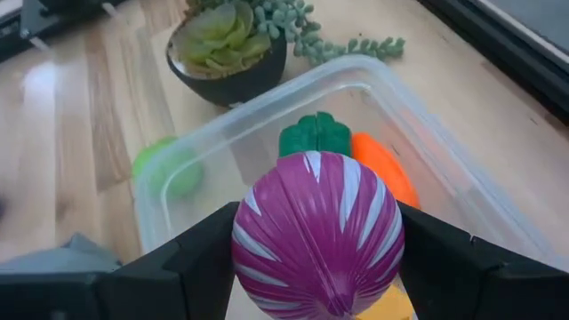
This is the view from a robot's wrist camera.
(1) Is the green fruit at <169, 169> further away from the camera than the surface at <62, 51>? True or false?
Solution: false
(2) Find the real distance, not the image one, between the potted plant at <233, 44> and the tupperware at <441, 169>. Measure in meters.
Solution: 0.17 meters
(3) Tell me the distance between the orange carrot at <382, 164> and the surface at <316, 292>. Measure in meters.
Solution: 0.12 meters
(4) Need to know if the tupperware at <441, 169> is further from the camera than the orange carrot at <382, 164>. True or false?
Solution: true
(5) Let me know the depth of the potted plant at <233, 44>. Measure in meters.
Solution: 0.21 meters
